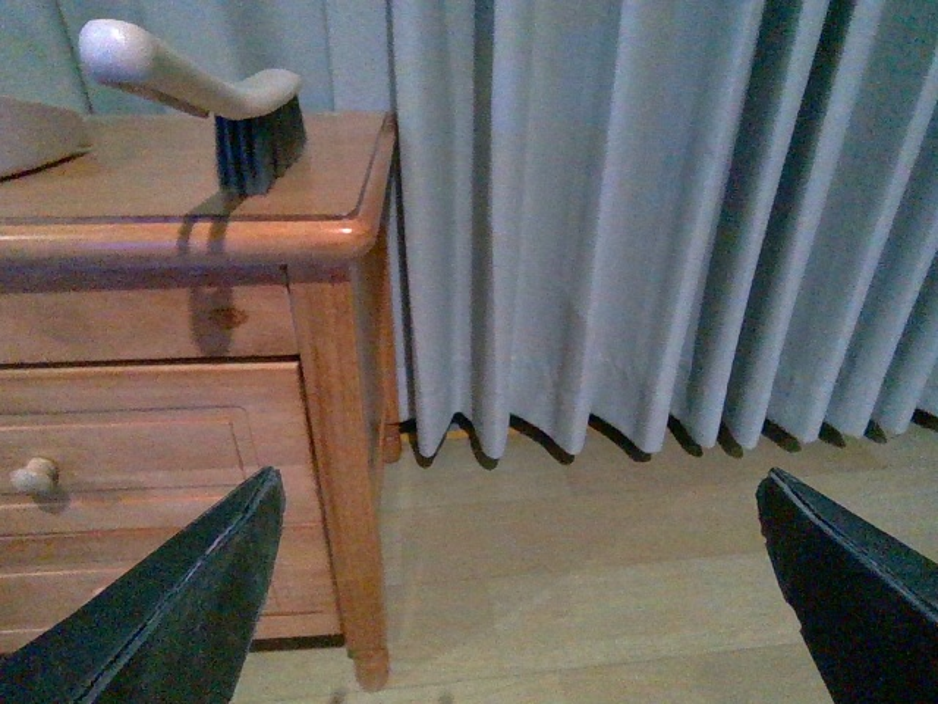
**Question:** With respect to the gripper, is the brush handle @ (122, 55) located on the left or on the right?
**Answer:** For the brush handle @ (122, 55), it's left.

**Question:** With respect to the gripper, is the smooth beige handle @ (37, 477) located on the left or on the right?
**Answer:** For the smooth beige handle @ (37, 477), it's left.

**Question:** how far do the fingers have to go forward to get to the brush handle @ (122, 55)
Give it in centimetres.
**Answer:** It's 18.8 centimetres.

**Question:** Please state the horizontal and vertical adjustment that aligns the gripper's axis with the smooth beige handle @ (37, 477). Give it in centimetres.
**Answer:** You'd move 30.7 centimetres left and 20.0 centimetres down.

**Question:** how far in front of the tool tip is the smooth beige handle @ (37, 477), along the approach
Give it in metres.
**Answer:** Around 0.227 metres forward.

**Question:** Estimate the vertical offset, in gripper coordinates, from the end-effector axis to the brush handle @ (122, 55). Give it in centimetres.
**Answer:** It's 5.9 centimetres up in the gripper's frame.

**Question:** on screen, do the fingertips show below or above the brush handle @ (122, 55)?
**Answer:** In the 2D image, the fingertips are below the brush handle @ (122, 55).

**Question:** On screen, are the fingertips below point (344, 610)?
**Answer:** No.

